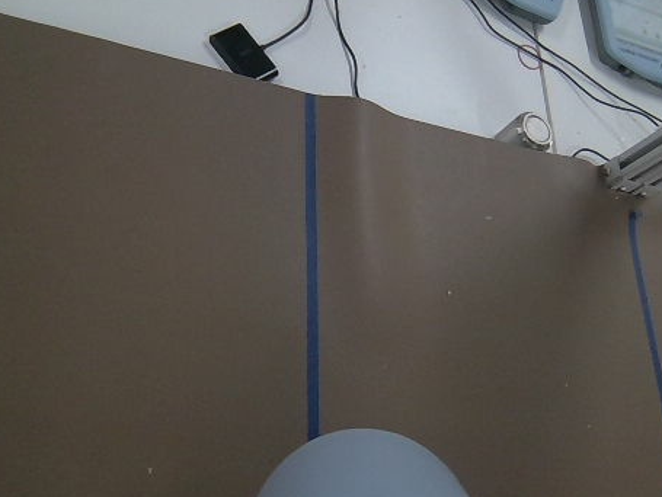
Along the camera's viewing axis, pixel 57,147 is 546 millimeters out.
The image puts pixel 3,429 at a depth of 454 millimeters.
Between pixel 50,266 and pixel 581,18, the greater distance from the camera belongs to pixel 581,18.
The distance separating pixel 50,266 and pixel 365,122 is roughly 332 millimeters.
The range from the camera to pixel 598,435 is 652 millimeters.
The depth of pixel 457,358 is 620 millimeters.
